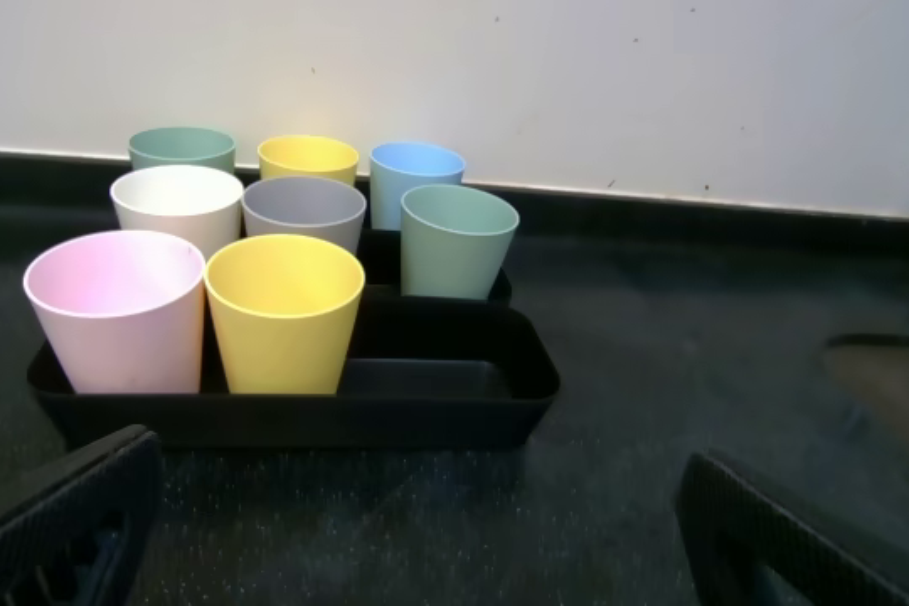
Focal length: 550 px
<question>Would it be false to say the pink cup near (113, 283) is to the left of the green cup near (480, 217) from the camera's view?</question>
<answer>no</answer>
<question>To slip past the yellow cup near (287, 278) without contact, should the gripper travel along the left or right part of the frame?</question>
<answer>right</answer>
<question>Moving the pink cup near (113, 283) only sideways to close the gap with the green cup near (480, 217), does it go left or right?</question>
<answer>right</answer>
